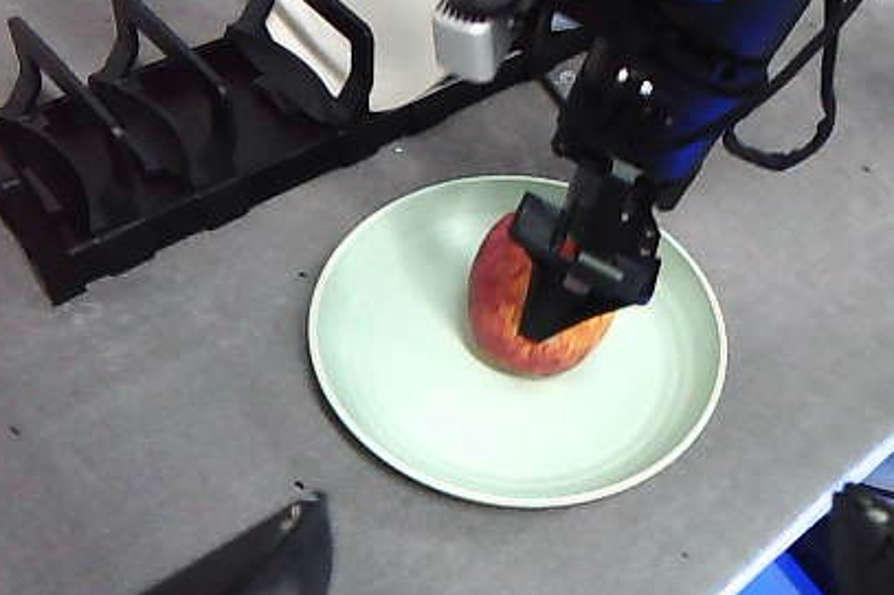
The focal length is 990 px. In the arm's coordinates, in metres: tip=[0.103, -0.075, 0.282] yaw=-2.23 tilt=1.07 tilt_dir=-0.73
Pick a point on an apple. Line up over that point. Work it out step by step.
Apple: pixel (501, 295)
Spot straight below the gripper: below the picture
Error right in the picture ≈ -0.009 m
Error up in the picture ≈ 0.230 m
Picture right, in the arm's axes = (cos(yaw), sin(yaw)) = (cos(-2.23), sin(-2.23)) = (-0.612, -0.790)
Picture up, in the arm's axes = (-sin(yaw), cos(yaw)) = (0.790, -0.612)
Move = error right * picture right + error up * picture up = -0.009 * (-0.612, -0.790) + 0.230 * (0.790, -0.612) = (0.187, -0.134) m
New position = tip + move = (0.103, -0.075) + (0.187, -0.134) = (0.290, -0.209) m
Length of the move = sqrt(0.187^2 + (-0.134)^2) = 0.230 m
Lined up to begin with (within 0.02 m)? 0.230 >= 0.02, so no
